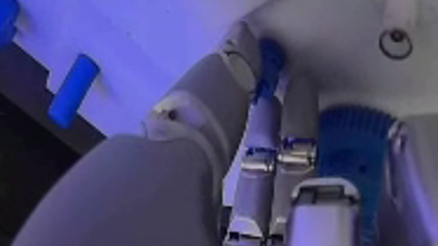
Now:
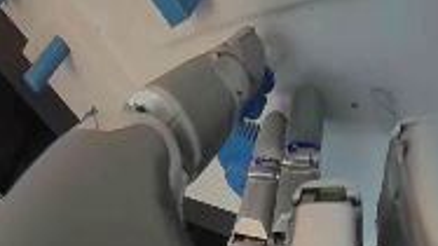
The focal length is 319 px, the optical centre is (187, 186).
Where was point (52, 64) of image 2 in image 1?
[80, 89]
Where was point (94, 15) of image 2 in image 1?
[126, 12]
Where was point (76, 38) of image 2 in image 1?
[105, 51]
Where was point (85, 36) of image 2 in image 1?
[117, 46]
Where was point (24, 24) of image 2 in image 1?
[42, 53]
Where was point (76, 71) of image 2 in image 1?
[111, 92]
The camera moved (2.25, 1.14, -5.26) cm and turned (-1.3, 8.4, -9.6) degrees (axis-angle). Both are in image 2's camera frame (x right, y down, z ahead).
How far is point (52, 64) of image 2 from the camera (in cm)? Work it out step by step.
In image 1: (80, 89)
Lens distortion: too large to triangulate
Depth ≈ 23.5 cm
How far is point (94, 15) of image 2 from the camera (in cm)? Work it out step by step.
In image 1: (126, 12)
Lens distortion: too large to triangulate
Depth ≈ 20.5 cm
